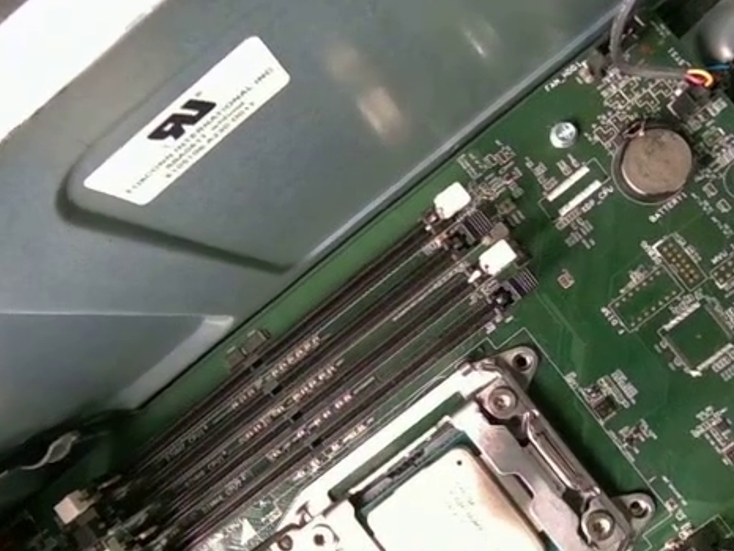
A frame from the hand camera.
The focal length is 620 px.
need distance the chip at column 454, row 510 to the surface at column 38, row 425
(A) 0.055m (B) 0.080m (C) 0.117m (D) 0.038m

C

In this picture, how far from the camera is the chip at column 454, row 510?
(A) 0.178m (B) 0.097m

A

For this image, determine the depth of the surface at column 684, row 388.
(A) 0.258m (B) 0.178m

B

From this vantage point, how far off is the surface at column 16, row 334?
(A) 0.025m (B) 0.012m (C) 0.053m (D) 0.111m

D

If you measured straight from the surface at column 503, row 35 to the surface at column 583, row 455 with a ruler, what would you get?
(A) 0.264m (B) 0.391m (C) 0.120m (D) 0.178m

C

